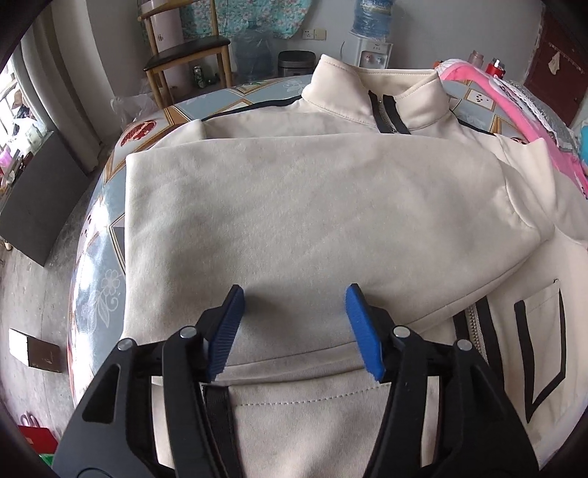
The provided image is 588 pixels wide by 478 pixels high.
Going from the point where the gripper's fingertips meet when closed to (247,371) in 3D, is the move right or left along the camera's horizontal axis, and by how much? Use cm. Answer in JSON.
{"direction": "left", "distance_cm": 2.5}

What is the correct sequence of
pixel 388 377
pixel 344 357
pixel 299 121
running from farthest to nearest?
pixel 299 121
pixel 344 357
pixel 388 377

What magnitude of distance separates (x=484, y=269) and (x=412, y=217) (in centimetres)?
7.3

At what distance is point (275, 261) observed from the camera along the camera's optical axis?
0.129 meters

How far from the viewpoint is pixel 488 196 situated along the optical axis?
159 millimetres

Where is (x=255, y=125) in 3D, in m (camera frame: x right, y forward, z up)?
(-0.041, 0.210, 0.111)

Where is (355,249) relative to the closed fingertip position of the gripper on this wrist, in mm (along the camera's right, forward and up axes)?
(36, 3, 26)

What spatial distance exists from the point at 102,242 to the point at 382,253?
0.230m

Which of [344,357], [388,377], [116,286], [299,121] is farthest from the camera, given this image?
[299,121]

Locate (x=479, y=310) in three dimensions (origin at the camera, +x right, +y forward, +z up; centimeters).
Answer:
(13.5, 11.8, -5.6)

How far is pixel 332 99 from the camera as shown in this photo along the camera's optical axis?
0.211 m

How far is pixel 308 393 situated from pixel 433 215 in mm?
147

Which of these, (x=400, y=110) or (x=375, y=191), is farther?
(x=400, y=110)

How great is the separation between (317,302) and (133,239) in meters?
0.131

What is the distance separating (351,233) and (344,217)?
0.013 m

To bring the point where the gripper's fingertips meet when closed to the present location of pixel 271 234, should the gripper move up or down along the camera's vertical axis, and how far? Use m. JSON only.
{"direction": "up", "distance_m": 0.035}

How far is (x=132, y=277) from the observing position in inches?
4.50

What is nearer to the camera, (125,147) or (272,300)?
(272,300)

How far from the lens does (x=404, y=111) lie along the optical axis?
0.225m

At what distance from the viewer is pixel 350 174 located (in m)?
0.165

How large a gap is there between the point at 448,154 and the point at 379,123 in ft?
0.264

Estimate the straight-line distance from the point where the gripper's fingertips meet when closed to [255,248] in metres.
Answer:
0.035

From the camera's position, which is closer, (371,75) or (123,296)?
(123,296)

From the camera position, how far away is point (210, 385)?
0.100m

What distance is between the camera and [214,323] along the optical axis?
8.1 cm

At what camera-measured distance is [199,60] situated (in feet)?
3.747

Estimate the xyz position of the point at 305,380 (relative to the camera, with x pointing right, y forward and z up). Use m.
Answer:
(0.005, 0.105, -0.079)
